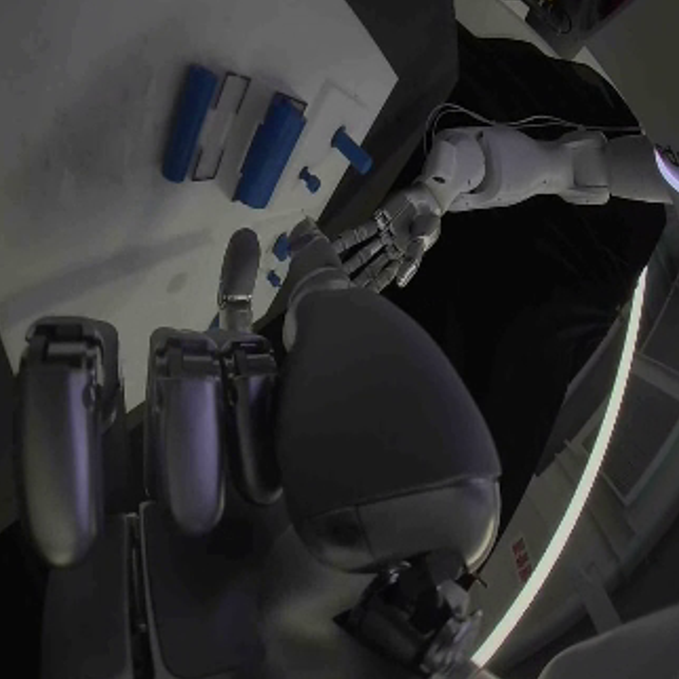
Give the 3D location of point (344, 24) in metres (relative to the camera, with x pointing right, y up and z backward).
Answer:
(0.013, 0.184, -0.158)

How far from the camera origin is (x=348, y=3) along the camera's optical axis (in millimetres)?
145

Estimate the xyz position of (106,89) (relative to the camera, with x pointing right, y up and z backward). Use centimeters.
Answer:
(-9.0, 8.0, -6.8)

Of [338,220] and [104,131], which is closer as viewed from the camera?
[104,131]

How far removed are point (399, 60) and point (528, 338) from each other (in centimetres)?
106.9

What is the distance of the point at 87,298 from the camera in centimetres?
12.3

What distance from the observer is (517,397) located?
1.044 metres

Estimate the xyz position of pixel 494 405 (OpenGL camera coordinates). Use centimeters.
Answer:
(61.0, -21.5, -103.7)

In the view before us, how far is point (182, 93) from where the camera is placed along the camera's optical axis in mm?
101

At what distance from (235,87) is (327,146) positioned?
0.159 meters

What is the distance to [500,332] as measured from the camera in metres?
1.026

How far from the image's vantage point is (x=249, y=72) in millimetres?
127

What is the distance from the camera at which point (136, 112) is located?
0.087 meters

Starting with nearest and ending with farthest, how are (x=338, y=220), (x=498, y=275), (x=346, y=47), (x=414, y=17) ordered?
(x=346, y=47)
(x=414, y=17)
(x=338, y=220)
(x=498, y=275)

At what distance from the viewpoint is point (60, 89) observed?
5.1 centimetres

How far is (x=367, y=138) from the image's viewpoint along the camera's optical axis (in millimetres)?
358

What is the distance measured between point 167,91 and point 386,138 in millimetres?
411

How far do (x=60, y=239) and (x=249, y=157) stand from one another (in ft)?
0.387

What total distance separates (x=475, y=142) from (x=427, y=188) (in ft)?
0.439

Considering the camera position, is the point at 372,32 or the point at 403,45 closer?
the point at 372,32

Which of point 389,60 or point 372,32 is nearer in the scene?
point 372,32

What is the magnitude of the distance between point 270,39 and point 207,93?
0.176ft

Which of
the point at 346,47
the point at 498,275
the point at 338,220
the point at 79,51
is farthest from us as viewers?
the point at 498,275
